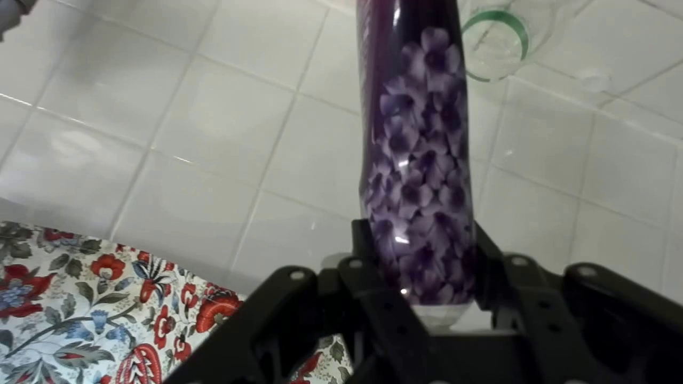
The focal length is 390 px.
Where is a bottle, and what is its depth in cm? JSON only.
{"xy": [416, 192], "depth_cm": 14.2}
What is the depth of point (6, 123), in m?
0.361
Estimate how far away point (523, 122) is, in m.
0.435
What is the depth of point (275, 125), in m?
0.397
